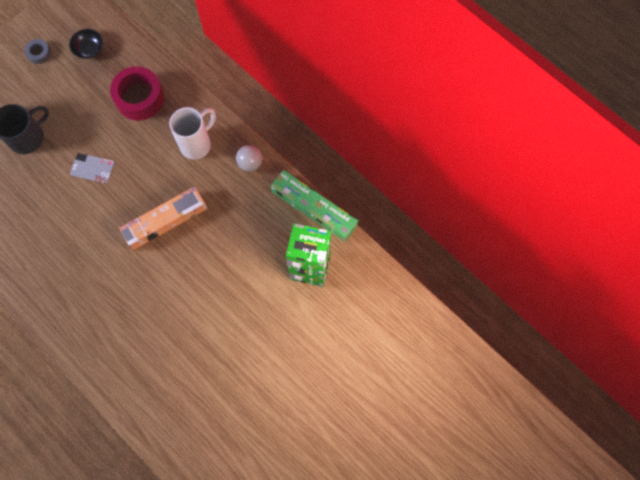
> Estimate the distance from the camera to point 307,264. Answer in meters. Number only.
1.38
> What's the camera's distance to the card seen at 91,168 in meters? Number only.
1.62
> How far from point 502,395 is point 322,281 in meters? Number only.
0.43
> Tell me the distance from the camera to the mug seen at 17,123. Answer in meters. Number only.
1.64
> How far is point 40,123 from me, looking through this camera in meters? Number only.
1.63
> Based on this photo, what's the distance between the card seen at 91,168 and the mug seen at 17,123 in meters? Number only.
0.20
